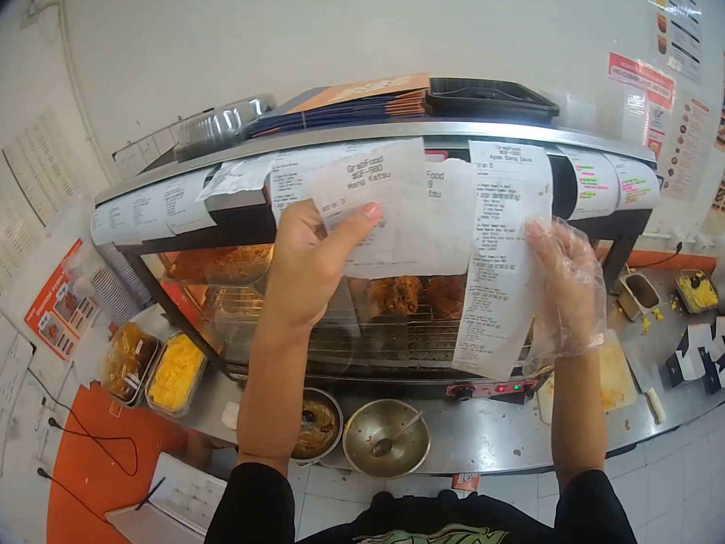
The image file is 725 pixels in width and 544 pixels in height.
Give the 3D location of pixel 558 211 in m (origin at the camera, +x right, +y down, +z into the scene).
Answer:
(0.203, -0.064, 0.254)

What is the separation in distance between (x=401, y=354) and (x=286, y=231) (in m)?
0.541

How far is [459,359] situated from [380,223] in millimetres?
214

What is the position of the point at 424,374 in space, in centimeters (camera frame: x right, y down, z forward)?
(14.1, 23.3, 63.9)

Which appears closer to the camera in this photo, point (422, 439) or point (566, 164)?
point (566, 164)

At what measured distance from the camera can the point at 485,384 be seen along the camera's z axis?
2.060 ft

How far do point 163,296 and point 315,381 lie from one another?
42.8 cm

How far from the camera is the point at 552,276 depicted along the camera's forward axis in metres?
0.214

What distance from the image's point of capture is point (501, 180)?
23.0cm

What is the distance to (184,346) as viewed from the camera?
838 mm

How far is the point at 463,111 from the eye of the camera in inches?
11.57

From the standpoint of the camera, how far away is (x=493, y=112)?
0.281 m

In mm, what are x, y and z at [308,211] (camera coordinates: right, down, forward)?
(-37, -41, 198)

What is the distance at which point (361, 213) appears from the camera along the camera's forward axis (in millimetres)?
201

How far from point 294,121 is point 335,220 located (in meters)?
0.184

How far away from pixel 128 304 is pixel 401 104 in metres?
1.264

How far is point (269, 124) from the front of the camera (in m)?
0.316

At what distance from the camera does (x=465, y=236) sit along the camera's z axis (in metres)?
0.203

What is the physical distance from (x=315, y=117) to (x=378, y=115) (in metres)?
0.073
